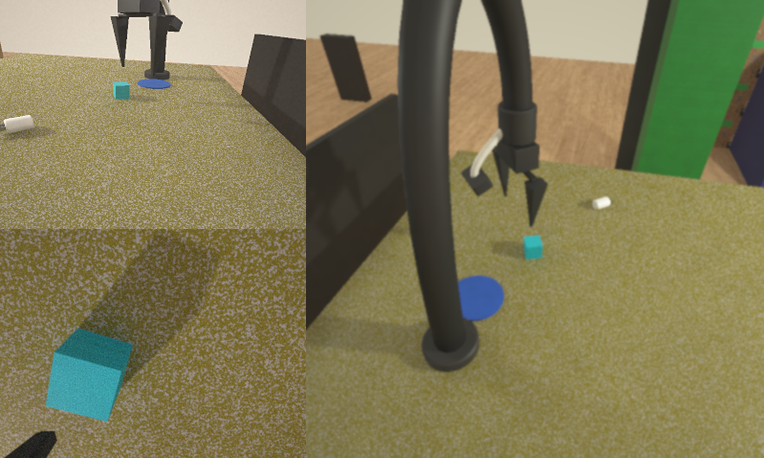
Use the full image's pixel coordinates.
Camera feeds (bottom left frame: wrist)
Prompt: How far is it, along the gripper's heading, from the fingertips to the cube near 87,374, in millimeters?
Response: 41

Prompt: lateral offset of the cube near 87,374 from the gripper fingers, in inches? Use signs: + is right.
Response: -2.2

